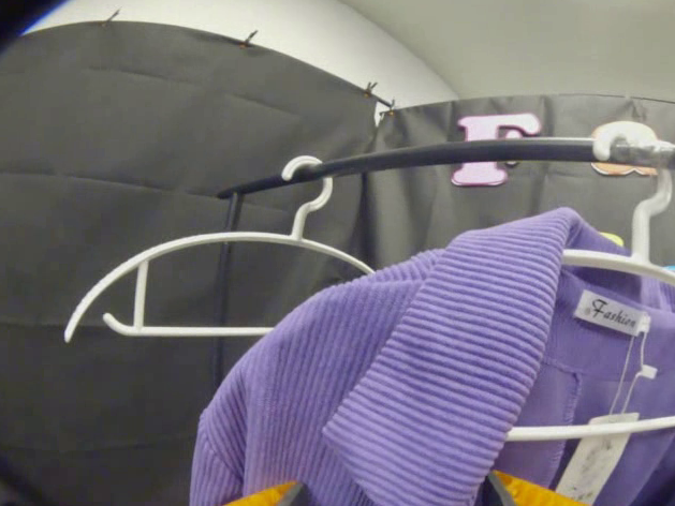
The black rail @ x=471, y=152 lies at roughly 22.1 cm from the camera.
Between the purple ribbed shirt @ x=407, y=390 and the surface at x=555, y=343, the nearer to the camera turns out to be the purple ribbed shirt @ x=407, y=390.
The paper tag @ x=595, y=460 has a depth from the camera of 10.3 cm.
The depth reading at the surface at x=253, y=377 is 12.9 cm.
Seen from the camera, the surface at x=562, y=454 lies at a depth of 10.6 cm.
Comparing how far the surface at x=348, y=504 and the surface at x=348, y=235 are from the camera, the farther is the surface at x=348, y=235.
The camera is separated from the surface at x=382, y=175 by 118.3 cm.
